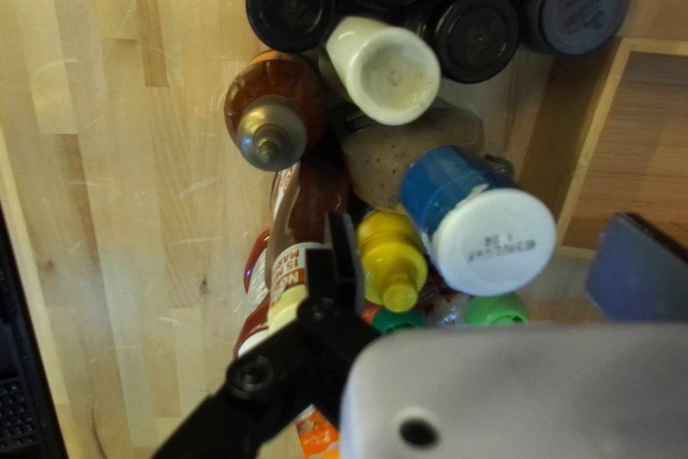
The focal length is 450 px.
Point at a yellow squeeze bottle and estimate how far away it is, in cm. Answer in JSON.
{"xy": [389, 250], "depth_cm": 23.6}
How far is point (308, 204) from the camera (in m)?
0.236
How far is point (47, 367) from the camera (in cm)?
43.7
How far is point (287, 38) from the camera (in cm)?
21.9
